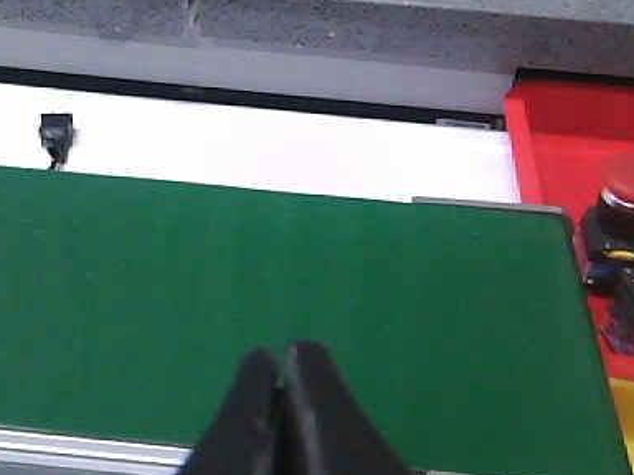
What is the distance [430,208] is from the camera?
1.327 ft

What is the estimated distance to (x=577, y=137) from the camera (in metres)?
0.573

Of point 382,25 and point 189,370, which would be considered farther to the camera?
point 382,25

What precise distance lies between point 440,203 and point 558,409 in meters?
0.122

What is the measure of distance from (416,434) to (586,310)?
10.6 centimetres

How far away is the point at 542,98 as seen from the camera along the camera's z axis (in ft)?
1.823

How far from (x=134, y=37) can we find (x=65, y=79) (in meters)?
0.076

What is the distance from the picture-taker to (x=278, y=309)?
1.154ft

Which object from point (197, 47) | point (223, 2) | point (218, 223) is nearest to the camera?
point (218, 223)

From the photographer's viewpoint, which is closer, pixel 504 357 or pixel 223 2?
pixel 504 357

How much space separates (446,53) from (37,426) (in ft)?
1.162

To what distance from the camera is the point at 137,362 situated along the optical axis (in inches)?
12.84

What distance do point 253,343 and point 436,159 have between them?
0.256 metres

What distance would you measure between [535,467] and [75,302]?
0.194 meters

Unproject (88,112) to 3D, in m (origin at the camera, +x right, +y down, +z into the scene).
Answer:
(-0.161, -0.088, 0.563)

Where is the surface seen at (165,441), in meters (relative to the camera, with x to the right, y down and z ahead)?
(-0.055, 0.074, 0.302)

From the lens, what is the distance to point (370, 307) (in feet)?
1.169

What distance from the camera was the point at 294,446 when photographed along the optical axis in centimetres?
9.1

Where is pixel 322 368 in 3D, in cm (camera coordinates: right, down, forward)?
(0.1, 1.7, 10.6)

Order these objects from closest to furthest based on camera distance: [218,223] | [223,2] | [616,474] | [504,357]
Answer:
[616,474], [504,357], [218,223], [223,2]

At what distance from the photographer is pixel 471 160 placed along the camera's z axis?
0.551 meters

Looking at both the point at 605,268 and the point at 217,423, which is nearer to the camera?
the point at 217,423

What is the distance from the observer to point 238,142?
54.9cm
